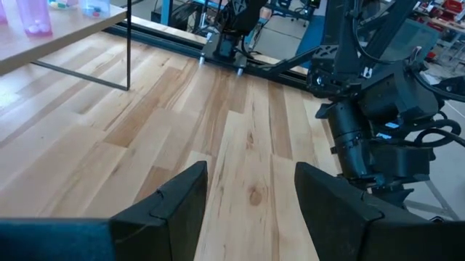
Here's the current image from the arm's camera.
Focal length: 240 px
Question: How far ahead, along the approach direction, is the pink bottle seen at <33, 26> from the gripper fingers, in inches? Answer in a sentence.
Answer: Along the gripper's pointing direction, the pink bottle seen at <33, 26> lies ahead of the fingertips by 6.2 inches.

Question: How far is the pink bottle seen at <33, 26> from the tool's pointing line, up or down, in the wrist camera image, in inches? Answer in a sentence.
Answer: Aligning the fingers with the pink bottle seen at <33, 26>, as seen in the wrist camera, takes a vertical move of 3.0 inches up.

